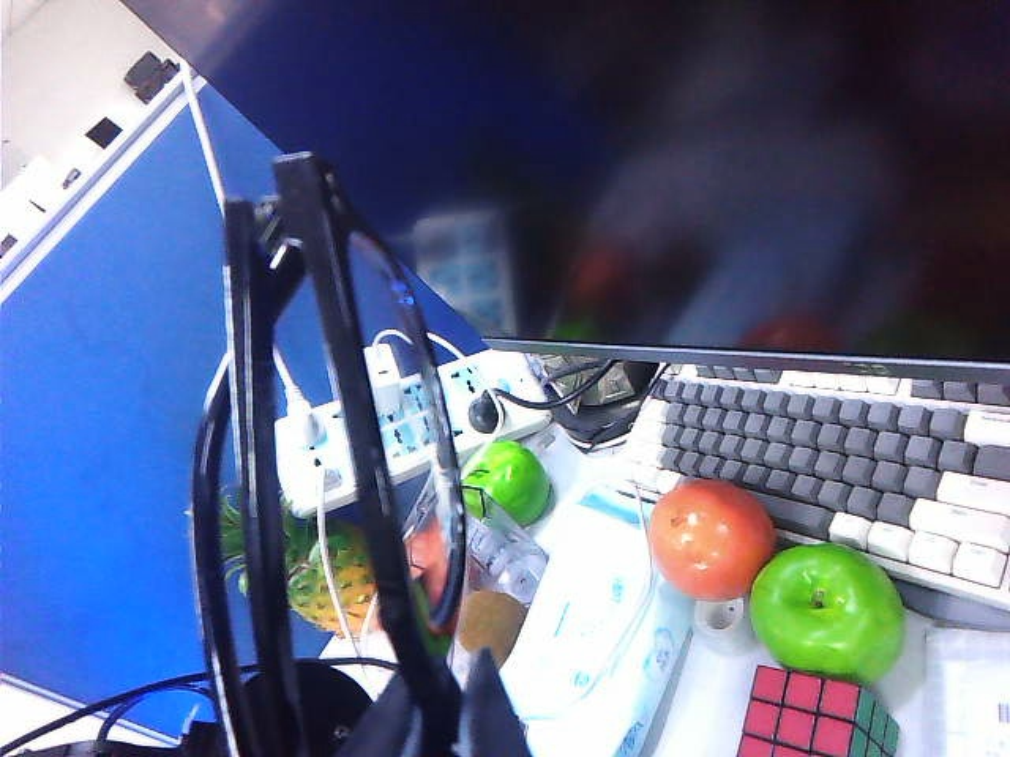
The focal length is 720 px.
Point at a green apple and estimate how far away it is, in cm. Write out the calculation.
Pixel: (826, 606)
Edge pixels: (814, 672), (843, 546)
Size in pixels = sqrt((843 - 814)^2 + (672 - 546)^2) = 129 px
Actual size ≈ 7.0 cm
Depth = focal length * actual size / size in pixels = 720 * 7.0 / 129 = 39.1 cm
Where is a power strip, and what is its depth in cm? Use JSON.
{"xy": [313, 472], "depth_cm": 66.6}
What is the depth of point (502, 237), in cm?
39.0
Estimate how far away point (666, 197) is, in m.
0.29
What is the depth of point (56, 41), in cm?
536.7
